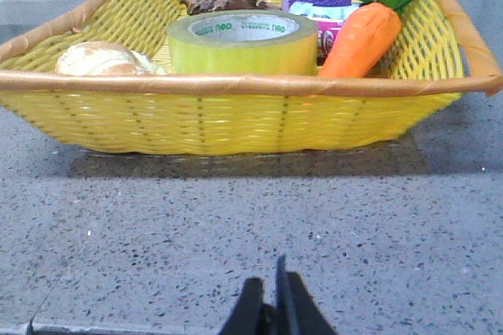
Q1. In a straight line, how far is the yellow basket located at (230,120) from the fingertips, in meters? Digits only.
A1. 0.156

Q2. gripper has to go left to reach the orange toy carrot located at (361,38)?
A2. No

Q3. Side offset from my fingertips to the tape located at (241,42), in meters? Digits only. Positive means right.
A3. -0.020

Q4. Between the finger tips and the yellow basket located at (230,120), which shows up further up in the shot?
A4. The yellow basket located at (230,120)

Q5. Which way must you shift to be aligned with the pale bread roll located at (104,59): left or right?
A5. left

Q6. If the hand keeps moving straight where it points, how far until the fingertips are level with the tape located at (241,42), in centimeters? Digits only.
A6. 21.5

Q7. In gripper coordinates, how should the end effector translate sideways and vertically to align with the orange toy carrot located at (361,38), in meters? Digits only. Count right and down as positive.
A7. [0.062, -0.054]

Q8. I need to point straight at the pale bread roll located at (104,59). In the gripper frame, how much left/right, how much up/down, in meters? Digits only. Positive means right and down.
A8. [-0.103, -0.044]

